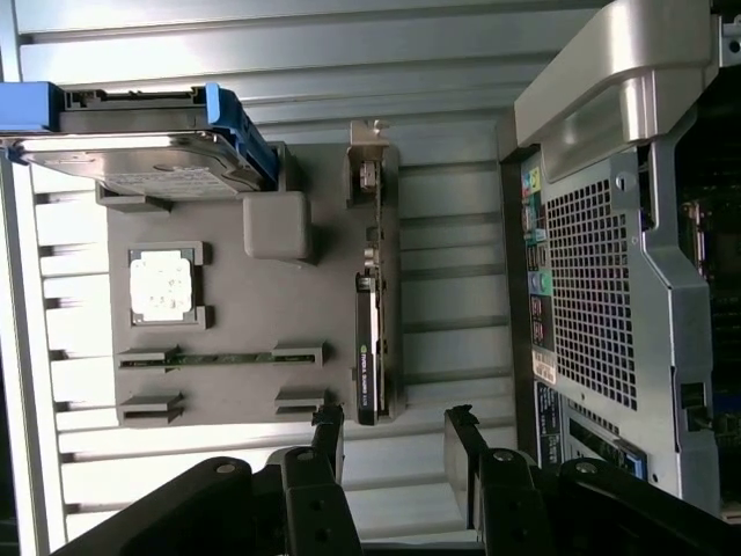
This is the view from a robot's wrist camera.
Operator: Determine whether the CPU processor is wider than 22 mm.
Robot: Yes
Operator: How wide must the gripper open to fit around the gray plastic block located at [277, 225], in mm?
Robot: 29 mm
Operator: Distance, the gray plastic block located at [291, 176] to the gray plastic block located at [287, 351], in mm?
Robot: 122 mm
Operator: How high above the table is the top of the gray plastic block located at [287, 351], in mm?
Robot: 31 mm
